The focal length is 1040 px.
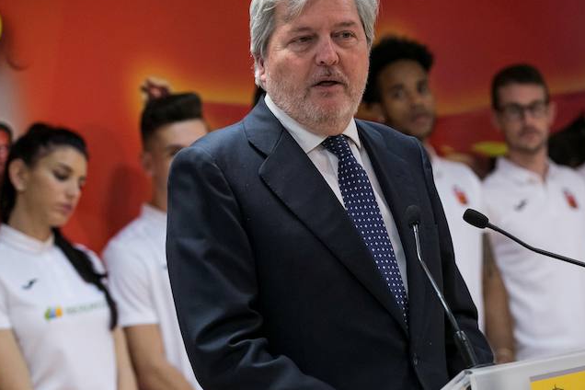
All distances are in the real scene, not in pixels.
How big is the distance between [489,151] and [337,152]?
353 centimetres

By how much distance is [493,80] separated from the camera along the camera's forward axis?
5.60 m

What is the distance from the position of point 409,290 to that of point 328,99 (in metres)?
0.42

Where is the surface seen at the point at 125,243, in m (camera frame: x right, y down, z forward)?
(-0.72, 0.21, 4.55)

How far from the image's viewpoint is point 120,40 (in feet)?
15.5

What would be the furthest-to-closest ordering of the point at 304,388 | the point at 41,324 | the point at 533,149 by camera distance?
the point at 533,149 > the point at 41,324 > the point at 304,388

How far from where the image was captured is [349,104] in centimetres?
214

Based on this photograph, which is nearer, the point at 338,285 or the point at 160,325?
the point at 338,285

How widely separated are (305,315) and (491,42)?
3.98 metres

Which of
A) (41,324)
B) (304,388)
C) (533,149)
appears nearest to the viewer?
(304,388)

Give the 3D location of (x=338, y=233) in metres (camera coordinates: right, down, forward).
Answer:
(0.09, 0.07, 2.00)

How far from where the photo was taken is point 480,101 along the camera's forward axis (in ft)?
18.3

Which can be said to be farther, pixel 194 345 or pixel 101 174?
pixel 101 174

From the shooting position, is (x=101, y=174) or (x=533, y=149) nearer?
(x=101, y=174)

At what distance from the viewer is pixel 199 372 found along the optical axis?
1.93 m

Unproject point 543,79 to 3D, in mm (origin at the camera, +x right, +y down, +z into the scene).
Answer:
(1373, -633, 5653)

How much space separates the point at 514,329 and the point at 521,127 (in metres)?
1.07

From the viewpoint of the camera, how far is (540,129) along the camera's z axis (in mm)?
5462

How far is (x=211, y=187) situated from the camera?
6.56 ft

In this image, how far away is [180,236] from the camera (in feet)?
6.52

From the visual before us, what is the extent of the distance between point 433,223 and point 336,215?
0.29 meters

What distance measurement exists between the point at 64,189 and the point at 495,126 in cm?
239

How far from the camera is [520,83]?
18.2 feet
